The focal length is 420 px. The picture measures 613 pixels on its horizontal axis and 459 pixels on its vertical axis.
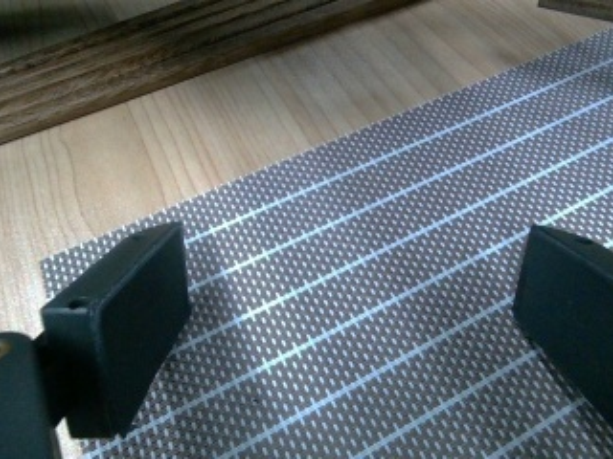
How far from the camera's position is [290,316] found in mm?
101

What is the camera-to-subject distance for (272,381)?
94 millimetres

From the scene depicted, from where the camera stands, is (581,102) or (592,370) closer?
(592,370)

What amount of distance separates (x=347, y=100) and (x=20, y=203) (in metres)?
0.101

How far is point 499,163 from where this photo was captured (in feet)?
0.398

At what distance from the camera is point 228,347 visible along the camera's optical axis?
0.320 ft

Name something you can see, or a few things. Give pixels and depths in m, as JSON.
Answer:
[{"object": "striped placemat", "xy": [364, 238], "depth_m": 0.110}, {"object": "dark wood-grained strip", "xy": [96, 58], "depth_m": 0.138}]

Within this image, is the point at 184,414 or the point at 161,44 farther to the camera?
the point at 161,44

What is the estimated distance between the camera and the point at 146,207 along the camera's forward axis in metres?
0.116

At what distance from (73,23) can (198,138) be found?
0.077 meters

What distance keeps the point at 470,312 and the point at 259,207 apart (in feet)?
0.199

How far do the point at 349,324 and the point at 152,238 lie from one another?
49 millimetres

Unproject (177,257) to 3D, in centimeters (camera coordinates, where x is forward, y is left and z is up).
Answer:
(8.4, 2.6, -0.6)

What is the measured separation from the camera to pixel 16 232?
0.113m

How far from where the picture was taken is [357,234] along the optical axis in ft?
0.364

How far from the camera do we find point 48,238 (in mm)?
112

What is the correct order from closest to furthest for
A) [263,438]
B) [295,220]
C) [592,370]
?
[592,370] < [263,438] < [295,220]

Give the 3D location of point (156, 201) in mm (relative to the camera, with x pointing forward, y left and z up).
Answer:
(117, 42, 8)
